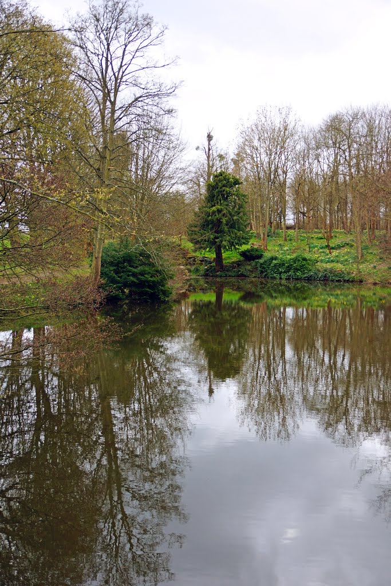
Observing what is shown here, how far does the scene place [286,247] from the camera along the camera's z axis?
130 ft

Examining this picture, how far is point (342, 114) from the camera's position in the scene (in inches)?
1636

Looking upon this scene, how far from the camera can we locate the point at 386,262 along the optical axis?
3191 centimetres

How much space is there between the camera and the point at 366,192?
1276 inches

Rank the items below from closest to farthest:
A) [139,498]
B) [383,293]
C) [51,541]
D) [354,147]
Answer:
[51,541] < [139,498] < [383,293] < [354,147]

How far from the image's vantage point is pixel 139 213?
15523mm

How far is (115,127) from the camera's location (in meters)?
20.9

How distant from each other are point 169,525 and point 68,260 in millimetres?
5913

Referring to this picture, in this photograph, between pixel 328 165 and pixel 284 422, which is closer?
pixel 284 422

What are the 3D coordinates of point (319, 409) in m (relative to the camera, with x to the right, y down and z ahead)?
(2.16, 2.04, 8.16)

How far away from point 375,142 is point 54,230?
38701 millimetres

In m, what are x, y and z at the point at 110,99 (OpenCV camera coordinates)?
(-3.61, -8.24, 19.92)

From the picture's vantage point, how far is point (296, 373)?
10414mm

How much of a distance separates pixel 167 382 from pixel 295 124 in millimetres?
35938

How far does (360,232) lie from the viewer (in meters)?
32.4

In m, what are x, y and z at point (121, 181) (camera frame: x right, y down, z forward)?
(-3.10, -4.70, 19.59)

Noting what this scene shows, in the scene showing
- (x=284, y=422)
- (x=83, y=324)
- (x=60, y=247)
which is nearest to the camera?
(x=284, y=422)

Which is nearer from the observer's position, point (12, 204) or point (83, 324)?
point (12, 204)

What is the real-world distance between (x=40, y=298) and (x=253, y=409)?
14.0 ft

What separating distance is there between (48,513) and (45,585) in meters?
1.10

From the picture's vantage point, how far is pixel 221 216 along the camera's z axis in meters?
34.5

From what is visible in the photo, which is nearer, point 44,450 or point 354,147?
point 44,450

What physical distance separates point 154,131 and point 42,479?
16.6m
